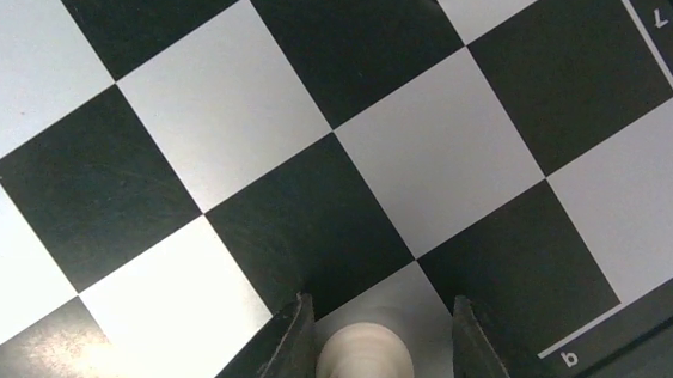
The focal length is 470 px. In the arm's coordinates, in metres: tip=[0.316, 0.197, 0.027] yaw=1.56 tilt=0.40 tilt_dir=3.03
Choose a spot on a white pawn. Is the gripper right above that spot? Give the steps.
White pawn: pixel (365, 371)
Going straight down, the gripper lands at: (385, 325)
Gap right in the image ≈ -0.005 m
Gap up in the image ≈ -0.004 m
Image right, in the arm's axes = (cos(yaw), sin(yaw)) = (cos(1.56), sin(1.56)) = (0.011, 1.000)
Image up, in the arm's axes = (-sin(yaw), cos(yaw)) = (-1.000, 0.011)
Move = gap right * image right + gap up * image up = -0.005 * (0.011, 1.000) + (-0.004) * (-1.000, 0.011) = (0.004, -0.005) m
Target = tip + move = (0.316, 0.197) + (0.004, -0.005) = (0.320, 0.192) m
Length of the move = sqrt(0.004^2 + (-0.005)^2) = 0.006 m
Lined up (within 0.02 m)? 0.006 < 0.02, so yes
